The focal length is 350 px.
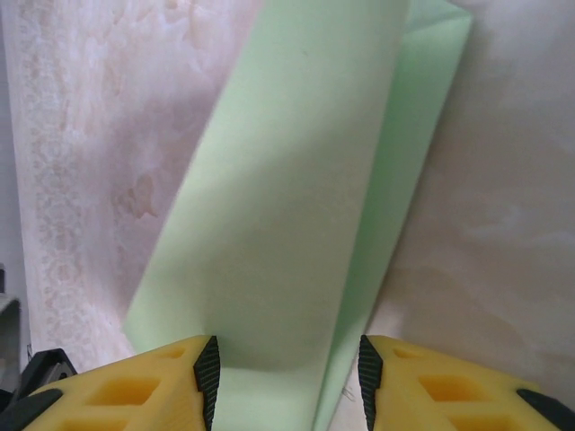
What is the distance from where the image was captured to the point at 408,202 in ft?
0.307

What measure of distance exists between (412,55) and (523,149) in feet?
0.119

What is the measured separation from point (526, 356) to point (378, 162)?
57 millimetres

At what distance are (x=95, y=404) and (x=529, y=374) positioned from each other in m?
0.089

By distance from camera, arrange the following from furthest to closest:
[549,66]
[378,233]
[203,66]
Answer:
[203,66]
[378,233]
[549,66]

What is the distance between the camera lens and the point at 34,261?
521mm

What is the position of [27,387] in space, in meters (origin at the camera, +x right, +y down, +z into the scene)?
(-0.097, 0.063, 0.130)

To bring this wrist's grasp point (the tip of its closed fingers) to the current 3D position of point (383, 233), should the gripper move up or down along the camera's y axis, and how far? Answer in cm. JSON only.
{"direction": "up", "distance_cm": 3.2}

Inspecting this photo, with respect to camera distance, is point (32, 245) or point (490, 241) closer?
point (490, 241)

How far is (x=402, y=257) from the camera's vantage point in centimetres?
9.7

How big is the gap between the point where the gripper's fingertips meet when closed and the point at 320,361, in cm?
2.3

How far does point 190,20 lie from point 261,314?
5.46 inches

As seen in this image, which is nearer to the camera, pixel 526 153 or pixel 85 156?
pixel 526 153

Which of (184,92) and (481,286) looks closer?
(481,286)

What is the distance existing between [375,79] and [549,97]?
39mm

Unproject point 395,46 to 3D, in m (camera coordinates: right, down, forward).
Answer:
(0.027, -0.044, 0.089)

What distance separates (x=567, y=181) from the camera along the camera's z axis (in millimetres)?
70

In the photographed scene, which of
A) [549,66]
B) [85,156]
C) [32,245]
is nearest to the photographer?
[549,66]

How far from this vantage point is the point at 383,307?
0.102m

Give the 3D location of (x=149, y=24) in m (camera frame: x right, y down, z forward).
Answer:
(-0.077, -0.108, 0.194)

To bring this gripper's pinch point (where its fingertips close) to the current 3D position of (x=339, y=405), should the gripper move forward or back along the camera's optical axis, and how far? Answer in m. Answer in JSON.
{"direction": "forward", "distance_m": 0.025}

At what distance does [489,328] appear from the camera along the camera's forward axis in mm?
82

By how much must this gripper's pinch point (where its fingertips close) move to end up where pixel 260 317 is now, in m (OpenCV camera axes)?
(-0.010, -0.003, 0.023)

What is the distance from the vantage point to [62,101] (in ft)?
1.110

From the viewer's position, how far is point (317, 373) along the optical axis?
0.369ft

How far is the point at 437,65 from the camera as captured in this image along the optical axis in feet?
0.282

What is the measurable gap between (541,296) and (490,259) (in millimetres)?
12
